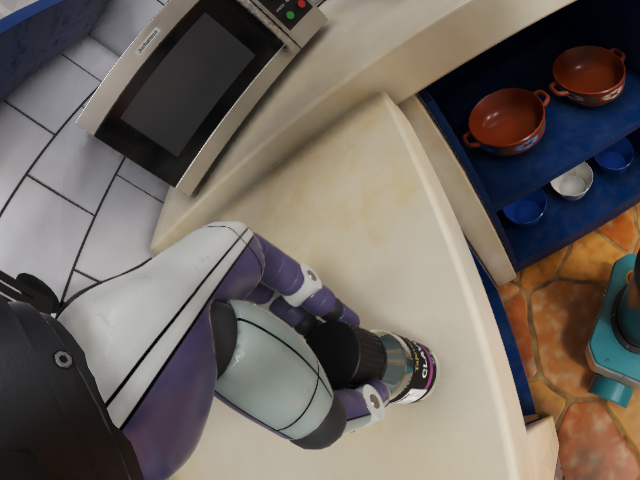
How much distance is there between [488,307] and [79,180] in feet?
2.701

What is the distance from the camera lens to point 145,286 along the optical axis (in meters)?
0.066

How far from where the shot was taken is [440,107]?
41.22 inches

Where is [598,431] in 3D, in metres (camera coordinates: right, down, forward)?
(0.811, 0.558, 0.599)

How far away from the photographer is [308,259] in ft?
1.270

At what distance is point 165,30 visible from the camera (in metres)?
0.464

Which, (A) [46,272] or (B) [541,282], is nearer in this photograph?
(A) [46,272]

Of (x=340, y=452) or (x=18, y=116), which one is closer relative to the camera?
(x=340, y=452)

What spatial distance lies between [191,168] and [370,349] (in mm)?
550

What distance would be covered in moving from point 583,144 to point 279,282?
887 mm

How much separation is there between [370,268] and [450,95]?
3.264ft

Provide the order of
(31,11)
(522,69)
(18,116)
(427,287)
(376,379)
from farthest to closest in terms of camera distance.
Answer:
(522,69) > (18,116) > (31,11) > (427,287) > (376,379)

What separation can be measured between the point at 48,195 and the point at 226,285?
28.51 inches

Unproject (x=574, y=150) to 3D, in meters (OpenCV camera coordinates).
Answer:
(0.650, -0.229, 0.646)

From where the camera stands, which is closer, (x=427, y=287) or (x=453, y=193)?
(x=427, y=287)

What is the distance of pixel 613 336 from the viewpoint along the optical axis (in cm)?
56.2

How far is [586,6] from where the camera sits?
1.904 feet

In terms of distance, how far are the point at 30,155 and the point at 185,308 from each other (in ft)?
2.610

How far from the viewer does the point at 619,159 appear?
81.3cm

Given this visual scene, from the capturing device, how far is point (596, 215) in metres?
0.828

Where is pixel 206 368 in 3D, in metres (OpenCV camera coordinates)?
(-0.025, 0.028, 0.066)

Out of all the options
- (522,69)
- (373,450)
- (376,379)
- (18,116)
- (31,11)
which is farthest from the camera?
(522,69)

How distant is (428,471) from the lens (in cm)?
18.9
